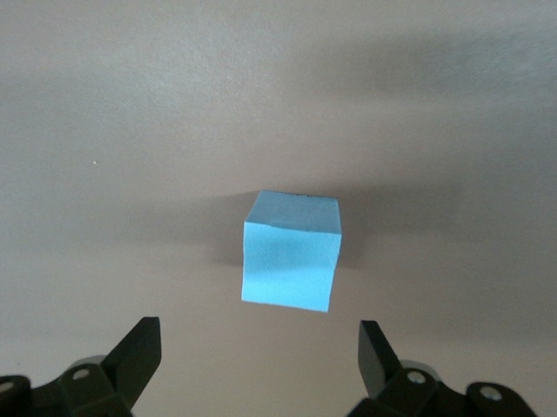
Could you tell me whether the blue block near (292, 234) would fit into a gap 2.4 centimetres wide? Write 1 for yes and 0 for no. 0
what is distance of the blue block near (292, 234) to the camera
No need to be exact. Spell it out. Twenty-one centimetres
